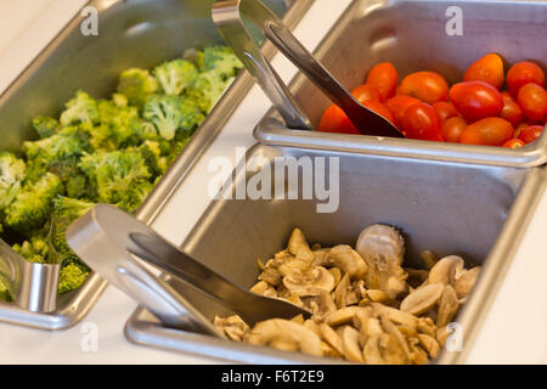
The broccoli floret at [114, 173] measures 2 inches across.
